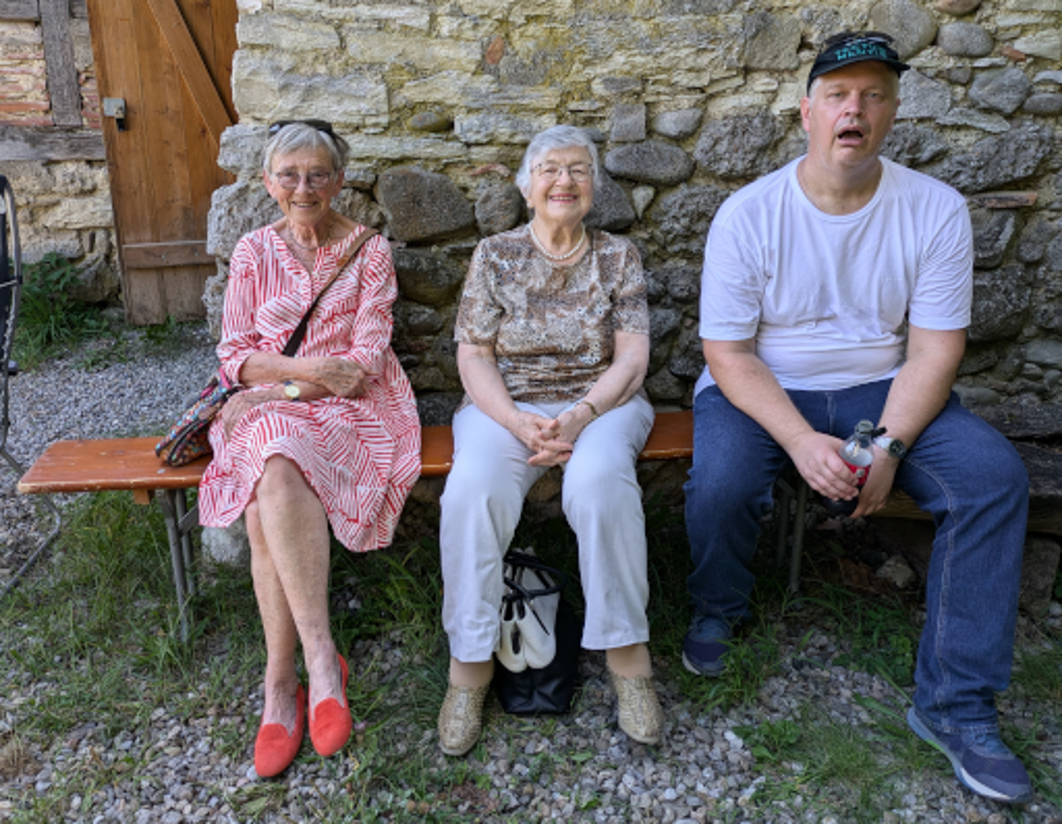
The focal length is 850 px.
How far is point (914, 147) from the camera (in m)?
2.803
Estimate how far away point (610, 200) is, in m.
2.842
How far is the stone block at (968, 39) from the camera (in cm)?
273.0
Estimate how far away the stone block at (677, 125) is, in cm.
280.9
